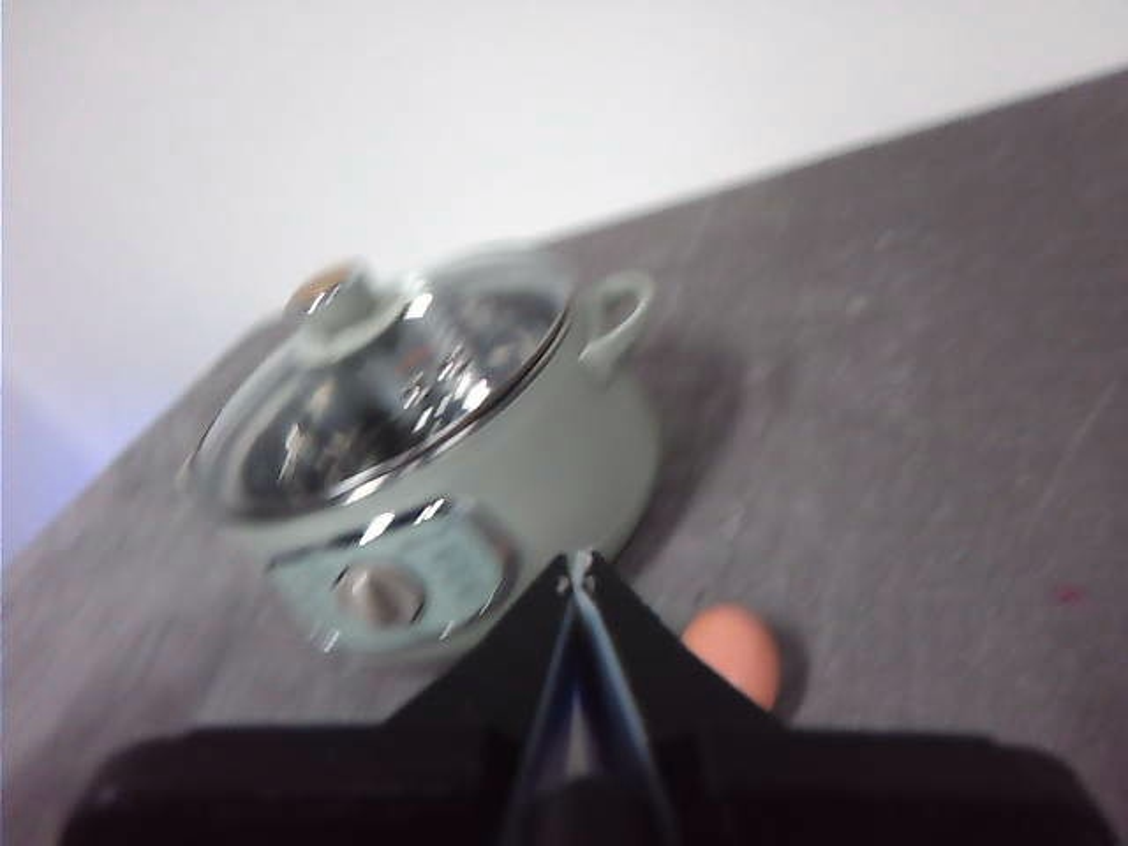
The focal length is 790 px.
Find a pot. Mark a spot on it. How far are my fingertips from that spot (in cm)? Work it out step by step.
Where the fingertips would meet: at (577, 573), depth: about 13.4 cm
Pot: at (478, 478), depth: about 35.7 cm
Forward = object depth - fingertip depth = 35.7 - 13.4 = 22.3 cm
Right of the fingertips: about -4.5 cm
Down from the fingertips: about 0.0 cm
Straight-line distance = sqrt(forward^2 + right^2 + down^2) = sqrt(22.3^2 + (-4.5)^2 + 0.0^2) = 22.7 cm
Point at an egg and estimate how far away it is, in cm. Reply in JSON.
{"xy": [739, 651], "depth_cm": 32.9}
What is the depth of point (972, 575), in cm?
34.6
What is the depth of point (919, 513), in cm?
38.3
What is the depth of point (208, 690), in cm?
51.4
